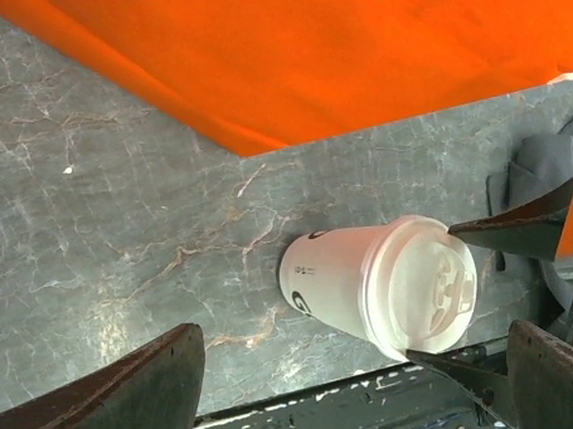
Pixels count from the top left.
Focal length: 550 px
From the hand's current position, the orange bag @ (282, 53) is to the left.
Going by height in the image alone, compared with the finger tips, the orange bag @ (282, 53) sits higher.
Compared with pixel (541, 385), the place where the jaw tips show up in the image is higher.
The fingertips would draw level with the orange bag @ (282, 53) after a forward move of 13.4 centimetres.
